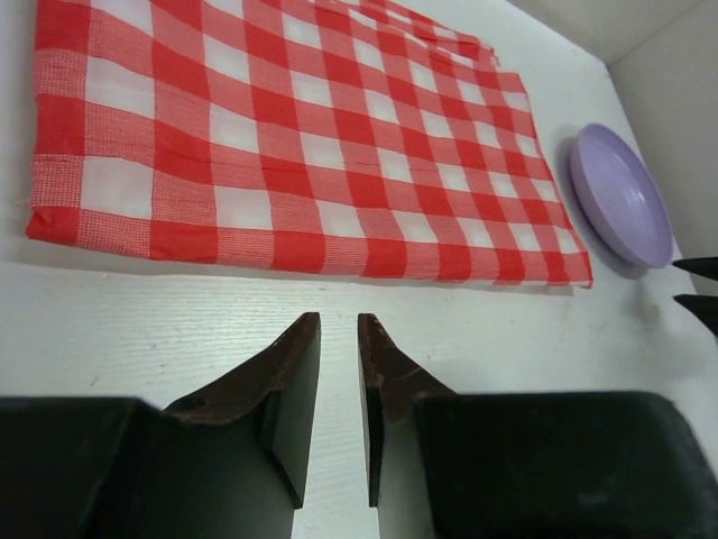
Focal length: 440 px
How far forward along the gripper's pointing direction does the cloth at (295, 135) sit relative to the gripper's fingertips? In mm, please. Answer in a sentence.
The approach depth from the fingertips to the cloth is about 177 millimeters.
Tell me if the tool tip is pointed at the cloth with no more than 40 millimeters of miss. (yes/no)
no
